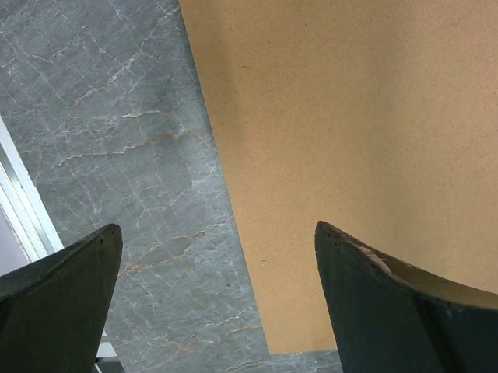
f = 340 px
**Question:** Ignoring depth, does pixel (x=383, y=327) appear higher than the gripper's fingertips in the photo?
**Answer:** no

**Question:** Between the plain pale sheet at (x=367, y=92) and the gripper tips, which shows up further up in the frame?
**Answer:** the plain pale sheet at (x=367, y=92)

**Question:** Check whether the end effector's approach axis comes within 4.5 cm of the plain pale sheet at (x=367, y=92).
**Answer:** no

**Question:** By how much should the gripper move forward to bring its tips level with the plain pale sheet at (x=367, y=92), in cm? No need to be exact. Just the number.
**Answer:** 9

